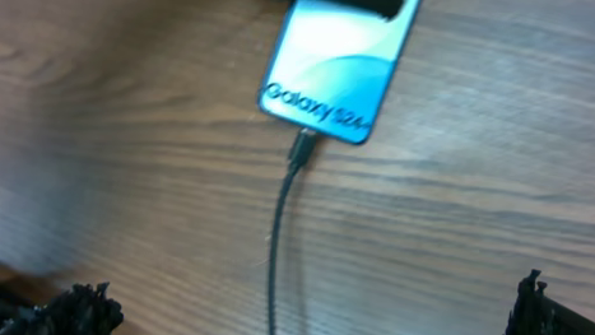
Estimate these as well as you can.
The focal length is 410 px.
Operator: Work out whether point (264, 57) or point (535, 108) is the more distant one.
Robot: Point (264, 57)
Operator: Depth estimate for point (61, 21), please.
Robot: About 35.0 centimeters
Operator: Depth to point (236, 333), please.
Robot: About 29.9 centimeters
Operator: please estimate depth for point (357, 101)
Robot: About 25.9 centimeters
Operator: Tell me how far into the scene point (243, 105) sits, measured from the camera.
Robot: About 29.5 centimeters
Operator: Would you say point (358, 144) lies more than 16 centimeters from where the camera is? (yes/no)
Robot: Yes
